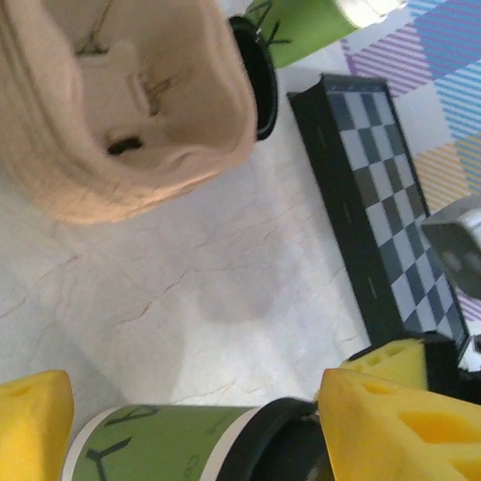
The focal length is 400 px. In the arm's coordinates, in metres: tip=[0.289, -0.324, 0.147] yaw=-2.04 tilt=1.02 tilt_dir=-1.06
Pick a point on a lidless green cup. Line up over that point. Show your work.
Lidless green cup: pixel (299, 27)
Where the gripper would land: (8, 385)
Offset right in the image ≈ 0.170 m
Offset up in the image ≈ 0.281 m
Image right, in the arm's axes = (cos(yaw), sin(yaw)) = (cos(-2.04), sin(-2.04)) = (-0.452, -0.892)
Image up, in the arm's axes = (-sin(yaw), cos(yaw)) = (0.892, -0.452)
Move = offset right × image right + offset up × image up = 0.170 × (-0.452, -0.892) + 0.281 × (0.892, -0.452) = (0.174, -0.279) m
New position = tip + move = (0.289, -0.324) + (0.174, -0.279) = (0.463, -0.603) m
Length of the move = √(0.174² + (-0.279)²) = 0.329 m
Already lined up (within 0.02 m)? 0.329 ≥ 0.02, so no
